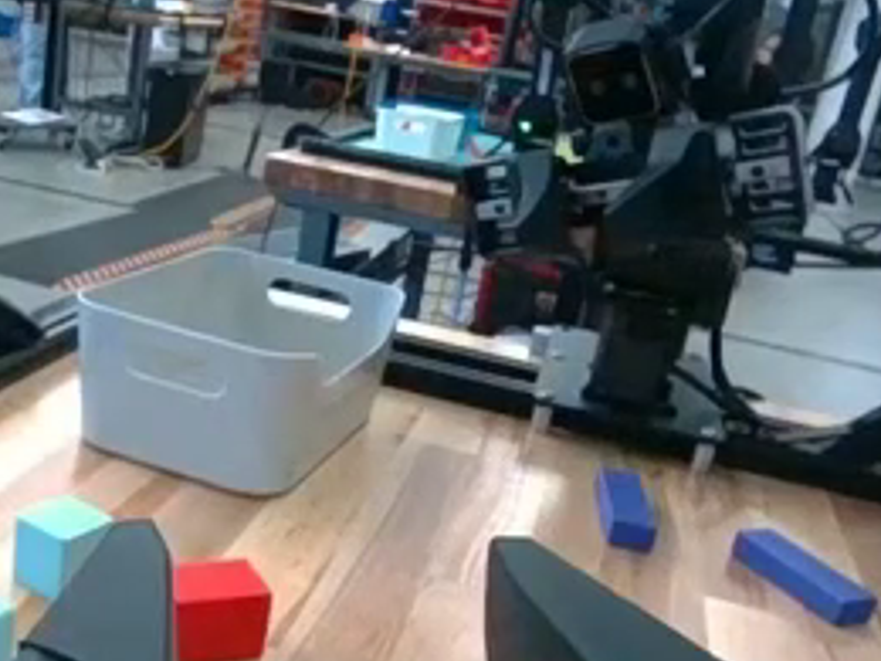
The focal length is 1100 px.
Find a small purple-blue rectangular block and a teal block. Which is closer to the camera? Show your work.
Small purple-blue rectangular block: pixel (831, 594), depth ~ 54.0 cm
Teal block: pixel (62, 527), depth ~ 44.3 cm
Depths: 44.3 < 54.0
Answer: teal block
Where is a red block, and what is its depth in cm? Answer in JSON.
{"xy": [221, 594], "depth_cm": 41.6}
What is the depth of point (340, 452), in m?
0.64
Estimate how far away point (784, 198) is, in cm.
57.0
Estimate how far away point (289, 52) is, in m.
4.52
